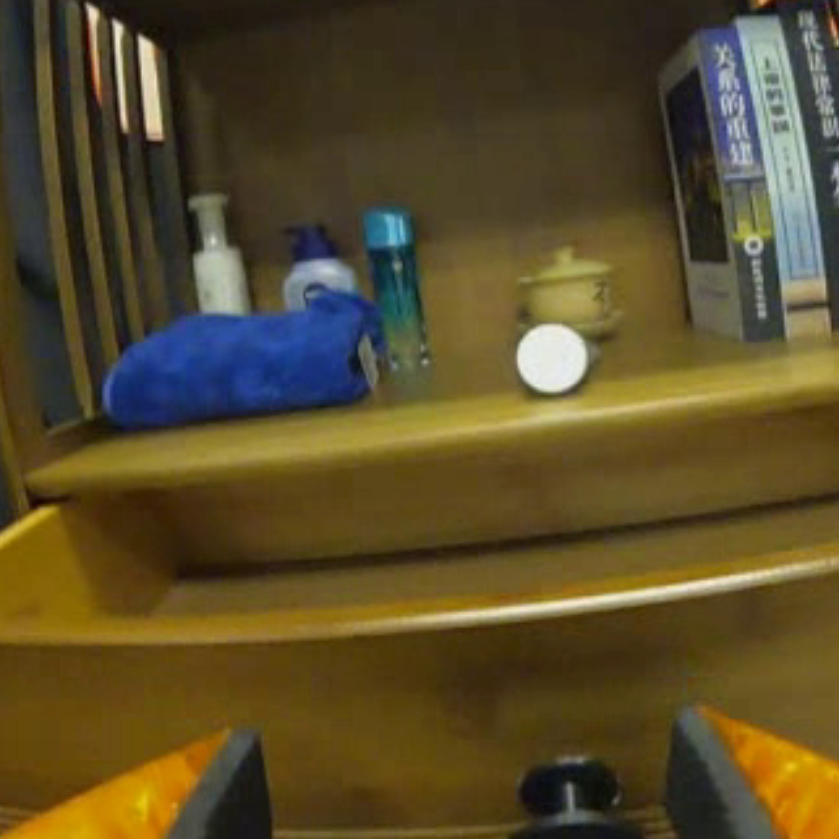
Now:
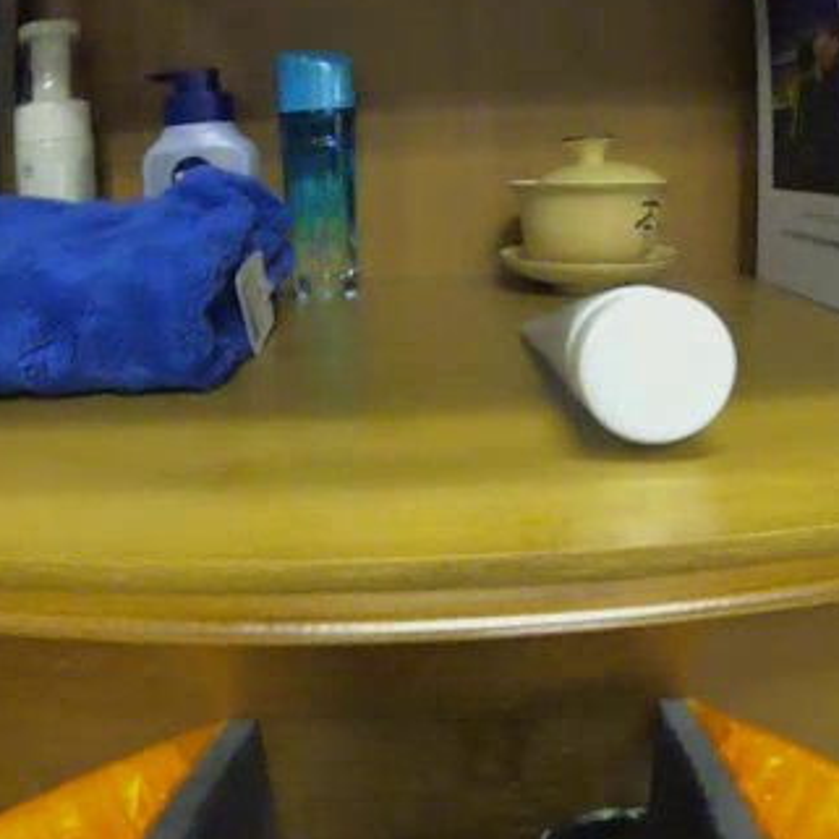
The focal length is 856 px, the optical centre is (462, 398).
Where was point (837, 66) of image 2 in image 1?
[703, 179]
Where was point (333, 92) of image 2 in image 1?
[399, 234]
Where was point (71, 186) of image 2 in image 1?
[236, 305]
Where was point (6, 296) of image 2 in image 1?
[242, 361]
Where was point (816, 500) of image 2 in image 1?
[617, 405]
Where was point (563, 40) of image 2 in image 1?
[542, 179]
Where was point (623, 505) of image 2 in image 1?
[534, 414]
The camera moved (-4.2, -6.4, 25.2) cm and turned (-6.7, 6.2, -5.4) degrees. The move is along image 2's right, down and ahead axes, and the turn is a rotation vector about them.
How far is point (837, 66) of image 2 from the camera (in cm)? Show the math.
Match in image 1: (703, 179)
Lens distortion: too large to triangulate
Estimated depth ≈ 34.7 cm
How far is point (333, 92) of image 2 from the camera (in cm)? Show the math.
Match in image 1: (399, 234)
Lens distortion: too large to triangulate
Estimated depth ≈ 40.0 cm
